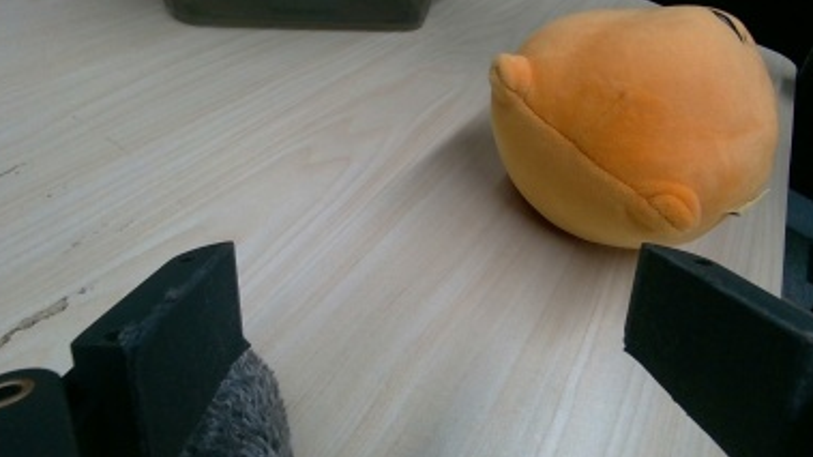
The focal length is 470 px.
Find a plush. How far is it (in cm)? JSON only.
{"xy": [633, 101], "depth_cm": 18.6}
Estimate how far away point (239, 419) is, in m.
0.12
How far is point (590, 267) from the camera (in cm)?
24.0
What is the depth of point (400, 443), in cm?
16.8
